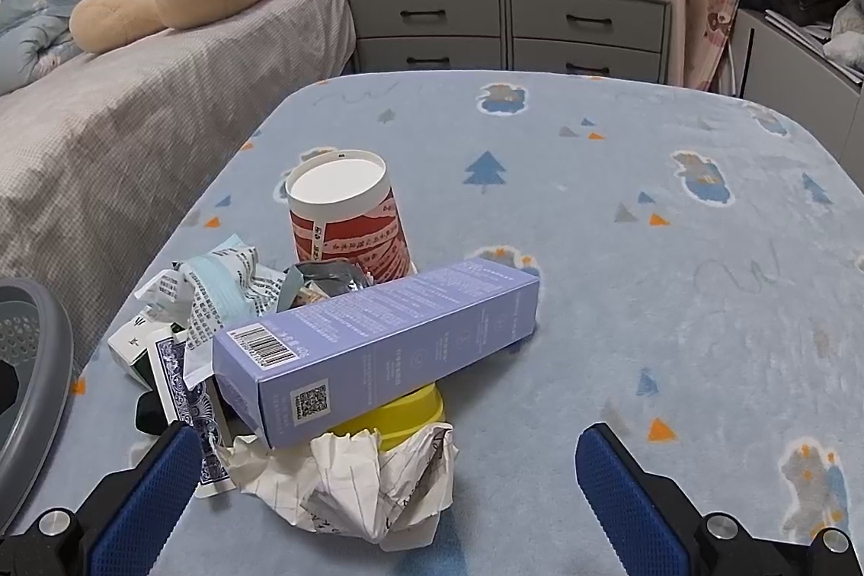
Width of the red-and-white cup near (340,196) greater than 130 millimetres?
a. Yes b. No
b
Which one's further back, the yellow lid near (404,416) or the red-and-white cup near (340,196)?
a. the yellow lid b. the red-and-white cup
b
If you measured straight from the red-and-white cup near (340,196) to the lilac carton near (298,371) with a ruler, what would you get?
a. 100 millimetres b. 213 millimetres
a
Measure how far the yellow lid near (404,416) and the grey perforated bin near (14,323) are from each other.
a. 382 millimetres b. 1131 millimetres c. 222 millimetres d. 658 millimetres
a
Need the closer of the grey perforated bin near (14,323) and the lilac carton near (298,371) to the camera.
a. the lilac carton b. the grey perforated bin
a
